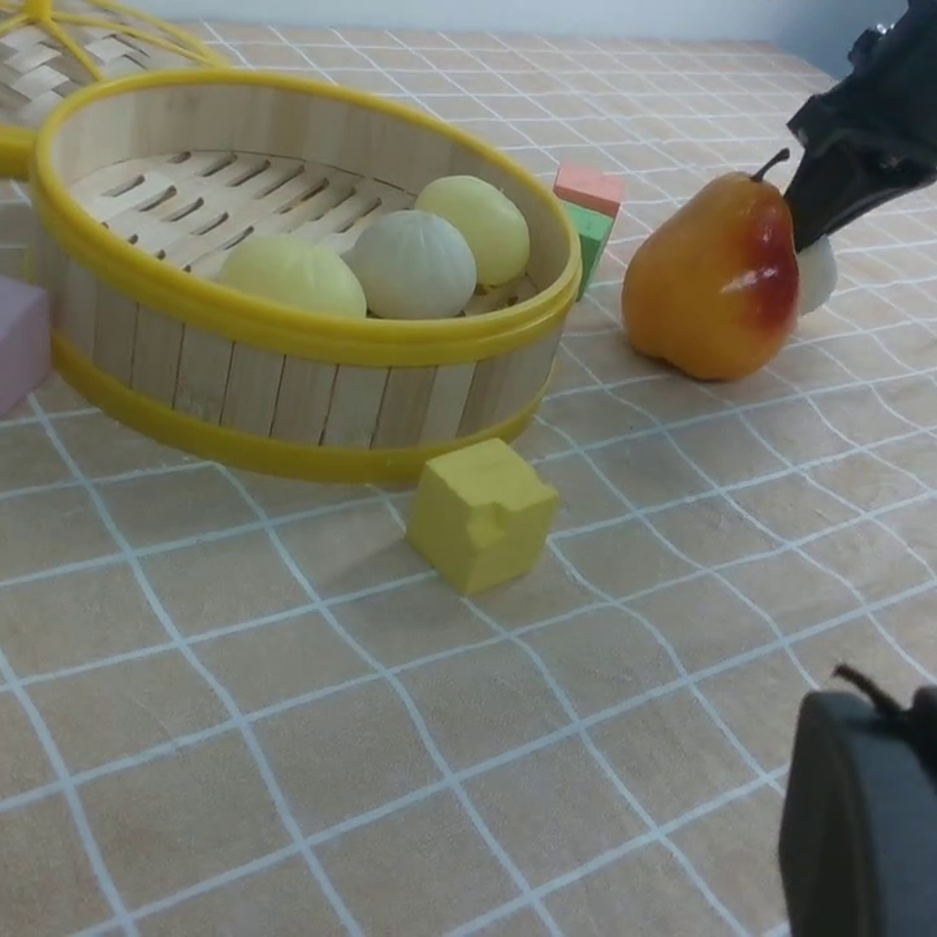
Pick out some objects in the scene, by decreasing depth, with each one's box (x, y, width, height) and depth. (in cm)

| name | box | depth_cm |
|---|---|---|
| red block | [553, 164, 70, 56] | 61.1 |
| green block | [562, 202, 51, 99] | 58.7 |
| round wooden basket | [29, 69, 553, 413] | 52.1 |
| red yellow pear | [621, 150, 179, 231] | 51.9 |
| white ball | [345, 210, 133, 110] | 46.3 |
| yellow block | [407, 439, 153, 156] | 38.7 |

